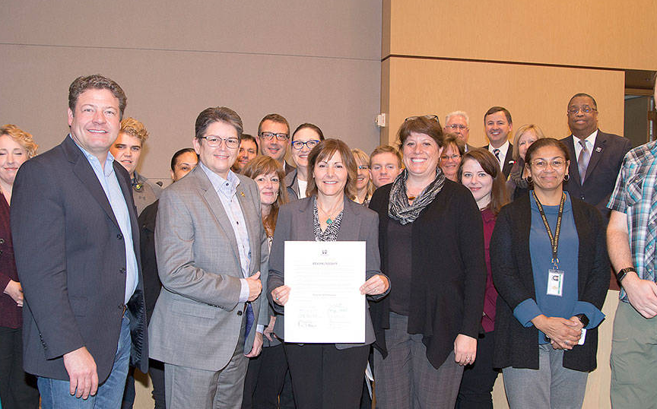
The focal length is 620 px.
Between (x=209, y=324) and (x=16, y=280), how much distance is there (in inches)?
49.3

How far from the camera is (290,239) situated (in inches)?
108

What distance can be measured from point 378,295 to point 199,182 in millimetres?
904

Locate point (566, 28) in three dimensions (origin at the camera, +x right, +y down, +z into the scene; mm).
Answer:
(2707, -2003, 7262)

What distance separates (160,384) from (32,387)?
2.25 feet

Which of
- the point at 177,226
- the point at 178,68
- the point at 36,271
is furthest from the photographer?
the point at 178,68

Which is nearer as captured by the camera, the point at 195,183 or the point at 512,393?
the point at 195,183

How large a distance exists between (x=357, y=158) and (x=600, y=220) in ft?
5.23

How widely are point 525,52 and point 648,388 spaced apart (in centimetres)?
522

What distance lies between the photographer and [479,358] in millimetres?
3401

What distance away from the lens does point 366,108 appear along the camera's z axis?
710 cm

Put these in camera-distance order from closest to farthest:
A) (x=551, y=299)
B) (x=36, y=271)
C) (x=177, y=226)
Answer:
1. (x=36, y=271)
2. (x=177, y=226)
3. (x=551, y=299)

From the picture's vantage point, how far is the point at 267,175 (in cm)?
324

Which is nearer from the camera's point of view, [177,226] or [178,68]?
[177,226]

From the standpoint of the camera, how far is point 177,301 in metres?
2.49

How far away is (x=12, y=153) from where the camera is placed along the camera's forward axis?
3.14m

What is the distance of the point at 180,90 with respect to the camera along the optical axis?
675 centimetres

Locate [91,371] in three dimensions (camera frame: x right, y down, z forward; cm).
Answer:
(-84, 60, 215)

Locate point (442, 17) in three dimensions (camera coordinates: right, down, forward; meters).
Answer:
(1.26, -2.05, 6.97)

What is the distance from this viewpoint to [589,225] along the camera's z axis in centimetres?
301

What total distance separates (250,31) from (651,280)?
5.31 meters

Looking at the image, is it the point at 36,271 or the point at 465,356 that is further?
the point at 465,356

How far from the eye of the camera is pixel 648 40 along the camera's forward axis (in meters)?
7.45
